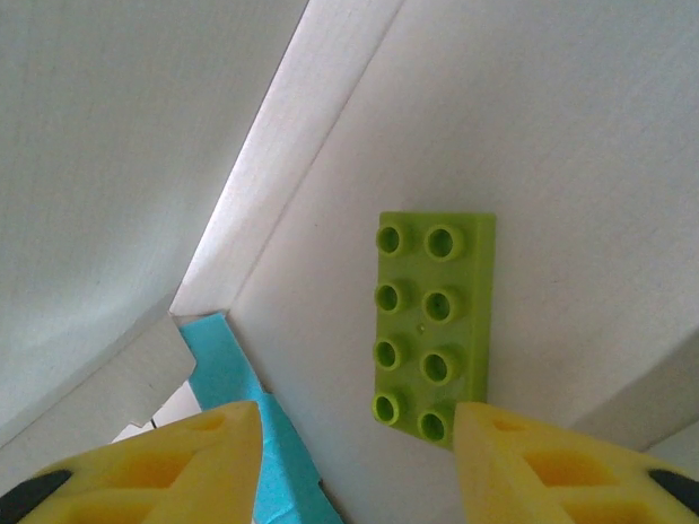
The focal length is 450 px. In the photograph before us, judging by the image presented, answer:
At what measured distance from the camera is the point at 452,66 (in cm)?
12.4

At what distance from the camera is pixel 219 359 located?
0.614 ft

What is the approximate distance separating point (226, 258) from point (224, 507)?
0.119 m

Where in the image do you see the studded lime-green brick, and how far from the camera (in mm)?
(434, 326), 120 mm

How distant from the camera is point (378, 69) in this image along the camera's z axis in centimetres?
14.1

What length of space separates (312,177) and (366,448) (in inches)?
3.84

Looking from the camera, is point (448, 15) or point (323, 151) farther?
point (323, 151)

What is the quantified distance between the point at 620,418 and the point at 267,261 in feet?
0.436

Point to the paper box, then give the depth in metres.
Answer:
[555,123], 0.106 metres

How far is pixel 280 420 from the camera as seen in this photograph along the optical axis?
17.9 centimetres

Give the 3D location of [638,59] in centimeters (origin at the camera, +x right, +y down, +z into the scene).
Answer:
(6.2, -4.3, 9.4)

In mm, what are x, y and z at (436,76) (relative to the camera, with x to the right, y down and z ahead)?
(25, -53, 127)

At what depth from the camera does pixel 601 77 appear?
0.099 meters

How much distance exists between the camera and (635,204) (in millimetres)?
96

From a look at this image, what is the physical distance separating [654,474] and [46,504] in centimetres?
8.2

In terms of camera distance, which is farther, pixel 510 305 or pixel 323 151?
pixel 323 151

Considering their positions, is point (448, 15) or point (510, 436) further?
point (448, 15)

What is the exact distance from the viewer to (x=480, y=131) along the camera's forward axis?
11.9 centimetres

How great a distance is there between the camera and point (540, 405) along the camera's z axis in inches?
4.41
